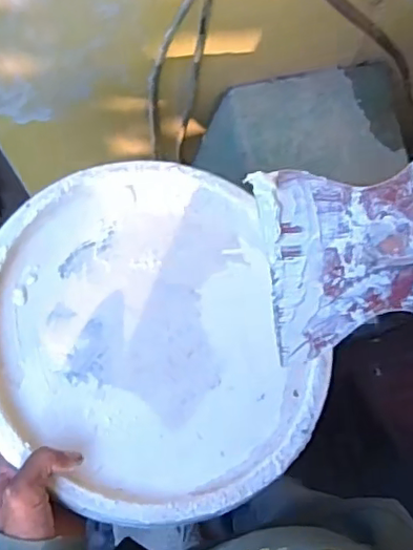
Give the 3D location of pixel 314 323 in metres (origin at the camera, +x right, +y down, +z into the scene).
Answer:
(0.066, 0.033, 0.388)

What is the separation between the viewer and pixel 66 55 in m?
0.566

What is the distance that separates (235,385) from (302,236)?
189 millimetres

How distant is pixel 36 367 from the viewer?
0.471 meters

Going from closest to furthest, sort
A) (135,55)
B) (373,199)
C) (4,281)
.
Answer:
(373,199) → (4,281) → (135,55)

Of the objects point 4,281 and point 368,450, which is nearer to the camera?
point 4,281

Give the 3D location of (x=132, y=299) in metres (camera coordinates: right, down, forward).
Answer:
(-0.063, 0.023, 0.512)

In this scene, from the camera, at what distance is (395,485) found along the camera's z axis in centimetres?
220.0

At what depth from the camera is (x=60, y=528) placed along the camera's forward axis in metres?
0.428

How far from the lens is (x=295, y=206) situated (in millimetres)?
359

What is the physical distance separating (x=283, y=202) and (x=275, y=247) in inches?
1.03

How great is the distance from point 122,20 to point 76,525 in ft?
1.374

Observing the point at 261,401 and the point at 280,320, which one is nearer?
the point at 280,320

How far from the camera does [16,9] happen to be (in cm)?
49.2

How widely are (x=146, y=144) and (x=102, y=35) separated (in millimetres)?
214

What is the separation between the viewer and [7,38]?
20.52 inches

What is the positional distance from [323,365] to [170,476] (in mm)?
157

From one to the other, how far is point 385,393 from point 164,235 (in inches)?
74.08

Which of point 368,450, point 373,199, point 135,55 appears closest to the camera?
point 373,199

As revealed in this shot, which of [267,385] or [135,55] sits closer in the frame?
[267,385]

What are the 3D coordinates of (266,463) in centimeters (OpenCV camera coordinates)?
(4.7, 15.2, 47.8)

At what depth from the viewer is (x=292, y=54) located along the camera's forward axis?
0.704m

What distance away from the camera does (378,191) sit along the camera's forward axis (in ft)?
1.190
